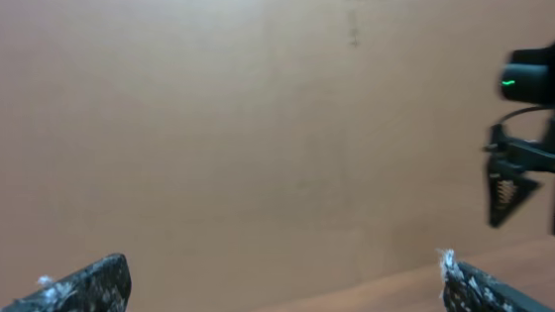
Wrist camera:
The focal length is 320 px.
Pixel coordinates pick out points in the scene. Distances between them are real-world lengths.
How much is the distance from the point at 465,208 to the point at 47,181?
870 mm
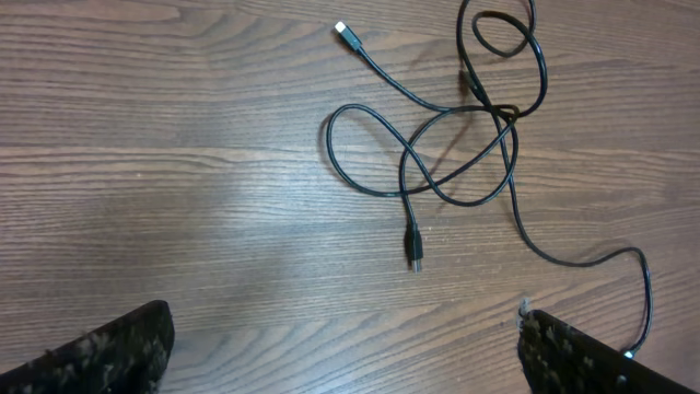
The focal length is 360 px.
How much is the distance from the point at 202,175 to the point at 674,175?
601 mm
